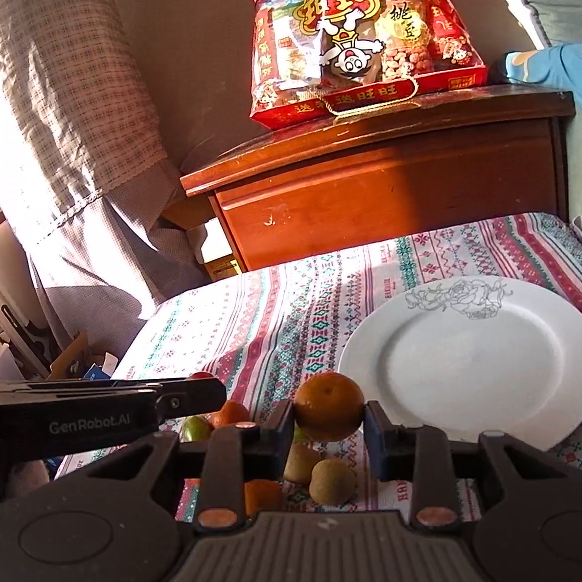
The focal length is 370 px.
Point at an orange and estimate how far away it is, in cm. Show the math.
Position in the image: (327, 403)
Edges: (328, 371), (328, 440)
Span in pixels = 440 - 371 = 69 px
Real span: about 2.7 cm
Distance from the camera = focal length * real span / span in pixels = 370 * 2.7 / 69 = 14.5 cm
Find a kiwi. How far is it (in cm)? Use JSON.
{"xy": [332, 484], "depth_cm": 20.2}
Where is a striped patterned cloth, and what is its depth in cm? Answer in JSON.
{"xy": [294, 299], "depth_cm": 42.1}
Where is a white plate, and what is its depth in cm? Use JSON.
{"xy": [466, 356], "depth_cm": 27.3}
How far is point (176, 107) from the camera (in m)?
0.736
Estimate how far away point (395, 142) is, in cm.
37.8
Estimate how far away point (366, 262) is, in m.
0.436
